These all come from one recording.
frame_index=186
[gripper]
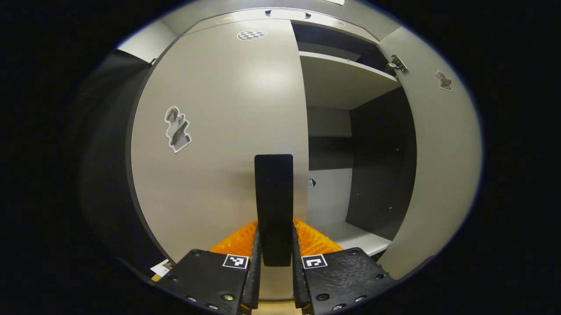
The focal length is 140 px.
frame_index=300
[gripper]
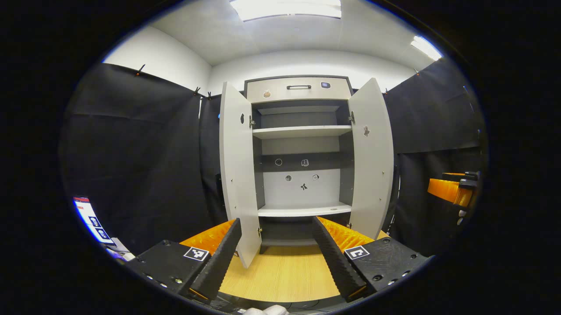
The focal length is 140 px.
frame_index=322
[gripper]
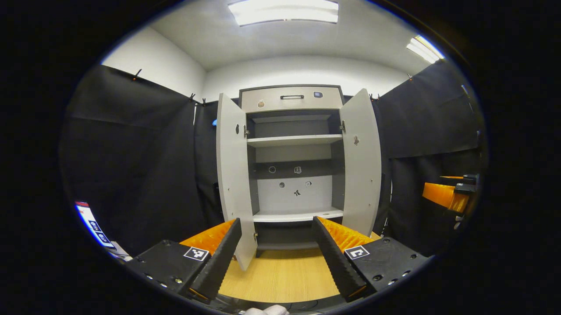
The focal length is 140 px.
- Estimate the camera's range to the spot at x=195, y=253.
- Estimated at 5.9 cm.
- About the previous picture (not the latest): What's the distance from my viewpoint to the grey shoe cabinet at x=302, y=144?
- Somewhere near 80.3 cm.
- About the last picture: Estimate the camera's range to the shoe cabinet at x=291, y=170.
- Maybe 83.4 cm.
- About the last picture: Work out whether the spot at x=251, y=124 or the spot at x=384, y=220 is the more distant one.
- The spot at x=384, y=220 is farther.
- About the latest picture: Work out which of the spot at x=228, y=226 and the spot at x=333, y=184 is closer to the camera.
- the spot at x=228, y=226
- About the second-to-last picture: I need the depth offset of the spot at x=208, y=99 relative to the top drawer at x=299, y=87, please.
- 53.8 cm behind.
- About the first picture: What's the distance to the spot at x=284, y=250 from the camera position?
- 6.3 cm.
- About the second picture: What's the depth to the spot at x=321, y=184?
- Around 80.9 cm.
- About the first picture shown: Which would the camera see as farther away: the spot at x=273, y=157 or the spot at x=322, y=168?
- The spot at x=322, y=168, I'd say.
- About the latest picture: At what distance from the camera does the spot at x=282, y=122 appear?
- Close to 84.7 cm.
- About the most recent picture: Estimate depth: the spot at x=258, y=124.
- Somewhere near 84.7 cm.
